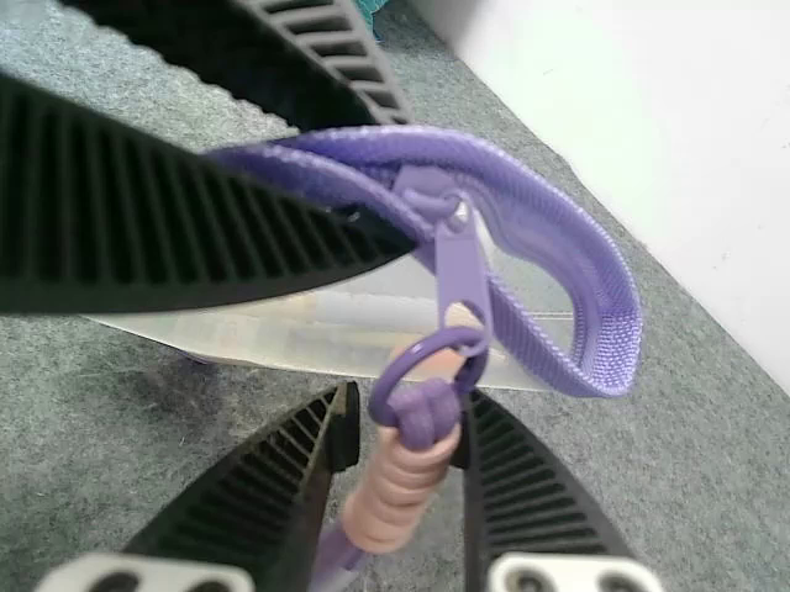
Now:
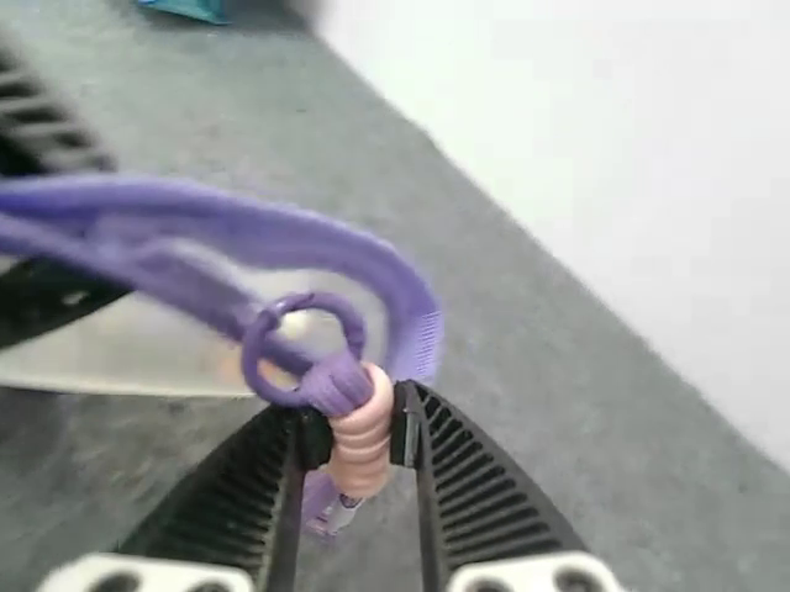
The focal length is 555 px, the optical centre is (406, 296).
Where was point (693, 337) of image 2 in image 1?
out of view
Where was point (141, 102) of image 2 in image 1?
hidden
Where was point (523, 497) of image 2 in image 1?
on the gripper
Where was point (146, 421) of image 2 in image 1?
hidden
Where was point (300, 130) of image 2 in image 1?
hidden
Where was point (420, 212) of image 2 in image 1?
hidden
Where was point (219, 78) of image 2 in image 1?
hidden
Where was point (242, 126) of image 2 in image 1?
hidden
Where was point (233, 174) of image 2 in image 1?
hidden
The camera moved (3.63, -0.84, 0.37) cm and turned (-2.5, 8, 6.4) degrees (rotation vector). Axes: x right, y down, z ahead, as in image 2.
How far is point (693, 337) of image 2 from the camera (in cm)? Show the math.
Match in image 1: out of view, so can't triangulate
Estimated depth ≈ 44.1 cm
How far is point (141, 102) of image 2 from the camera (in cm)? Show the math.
Match in image 1: hidden, so can't triangulate
Estimated depth ≈ 38.7 cm
